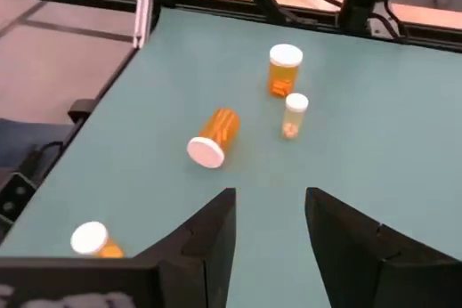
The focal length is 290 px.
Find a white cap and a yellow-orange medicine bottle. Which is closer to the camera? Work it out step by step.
White cap: at (286, 54), depth ~ 39.7 cm
Yellow-orange medicine bottle: at (295, 101), depth ~ 34.9 cm
Depths: 34.9 < 39.7
Closer to the camera: yellow-orange medicine bottle
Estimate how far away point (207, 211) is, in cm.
8.3
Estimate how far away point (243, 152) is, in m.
0.369
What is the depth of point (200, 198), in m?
0.329
